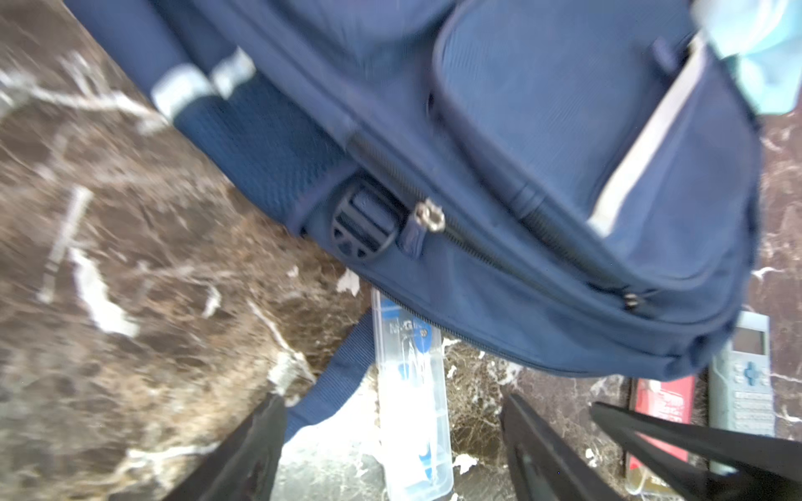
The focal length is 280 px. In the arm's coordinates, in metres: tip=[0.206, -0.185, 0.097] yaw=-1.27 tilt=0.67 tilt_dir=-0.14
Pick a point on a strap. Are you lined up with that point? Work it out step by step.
Strap: at (338, 383)
Where the gripper would land if lowered vertically: (344, 358)
Gap right in the image ≈ -0.005 m
Gap up in the image ≈ -0.012 m
Image right, in the arm's axes = (cos(yaw), sin(yaw)) = (cos(-1.27), sin(-1.27)) = (0.296, -0.955)
Image up, in the arm's axes = (-sin(yaw), cos(yaw)) = (0.955, 0.296)
Move = gap right * image right + gap up * image up = -0.005 * (0.296, -0.955) + (-0.012) * (0.955, 0.296) = (-0.013, 0.001) m
Target = tip + move = (0.206, -0.185) + (-0.013, 0.001) = (0.193, -0.184) m
Length of the move = sqrt((-0.013)^2 + 0.001^2) = 0.013 m
Lined up (within 0.02 m)? 0.013 < 0.02, so yes
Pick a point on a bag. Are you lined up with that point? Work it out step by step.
Bag: at (513, 153)
Where the gripper would land if lowered vertically: (344, 358)
Gap right in the image ≈ 0.047 m
Gap up in the image ≈ 0.087 m
Image right, in the arm's axes = (cos(yaw), sin(yaw)) = (cos(-1.27), sin(-1.27)) = (0.296, -0.955)
Image up, in the arm's axes = (-sin(yaw), cos(yaw)) = (0.955, 0.296)
Move = gap right * image right + gap up * image up = 0.047 * (0.296, -0.955) + 0.087 * (0.955, 0.296) = (0.097, -0.019) m
Target = tip + move = (0.206, -0.185) + (0.097, -0.019) = (0.303, -0.204) m
Length of the move = sqrt(0.097^2 + (-0.019)^2) = 0.099 m
Lined up (within 0.02 m)? 0.099 >= 0.02, so no
